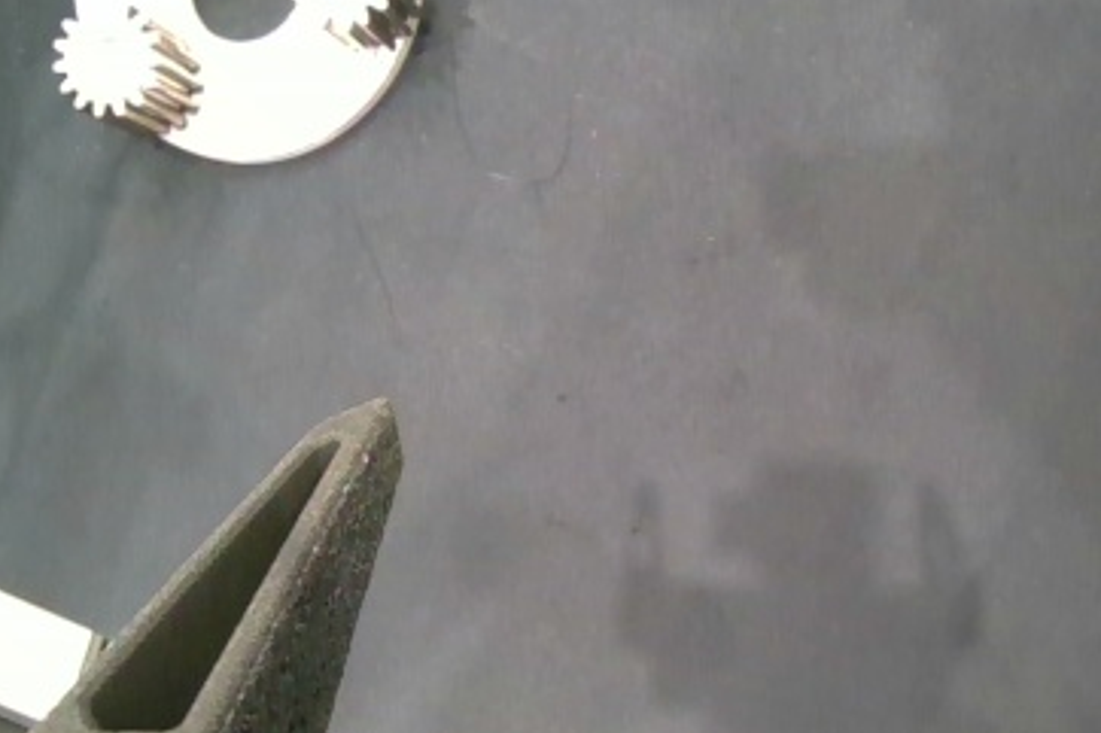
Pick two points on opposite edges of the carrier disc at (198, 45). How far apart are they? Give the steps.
Real size ≈ 13.7 cm
Edge pixels: (56, 45), (412, 45)
Size in pixels = 412 − 56 = 356 px
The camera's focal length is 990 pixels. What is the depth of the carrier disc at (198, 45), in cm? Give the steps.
Depth = focal length × real size / size in pixels = 990 × 13.7 / 356 = 38.1 cm
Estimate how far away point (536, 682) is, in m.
0.383
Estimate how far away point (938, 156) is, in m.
0.358
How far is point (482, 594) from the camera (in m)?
0.384
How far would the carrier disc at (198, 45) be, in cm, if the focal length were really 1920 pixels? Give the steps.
Depth = focal length × real size / size in pixels = 1920 × 13.7 / 356 = 73.9 cm
